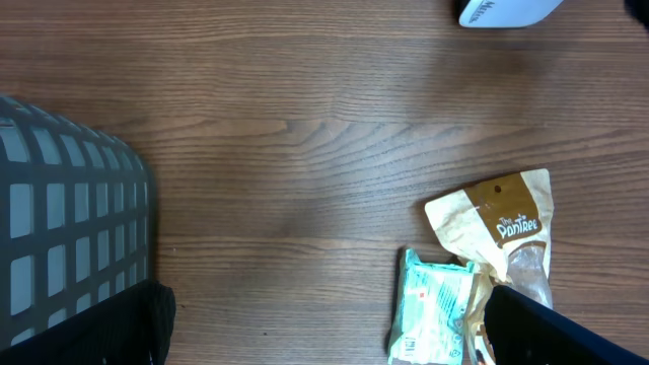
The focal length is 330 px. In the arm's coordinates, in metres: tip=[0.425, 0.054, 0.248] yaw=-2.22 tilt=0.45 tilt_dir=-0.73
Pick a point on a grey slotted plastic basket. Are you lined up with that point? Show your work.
Grey slotted plastic basket: at (77, 184)
Where the gripper would land: (314, 213)
Error right in the image ~ -0.144 m
Error up in the image ~ 0.031 m
Image right, in the arm's axes = (cos(yaw), sin(yaw)) = (cos(-2.22), sin(-2.22)) = (-0.605, -0.797)
Image up, in the arm's axes = (-sin(yaw), cos(yaw)) = (0.797, -0.605)
Move = error right * image right + error up * image up = -0.144 * (-0.605, -0.797) + 0.031 * (0.797, -0.605) = (0.112, 0.096) m
Goal = tip + move = (0.425, 0.054) + (0.112, 0.096) = (0.537, 0.150) m
Distance to move = sqrt(0.112**2 + 0.096**2) = 0.148 m
Lined up (within 0.02 m)? 0.148 >= 0.02, so no
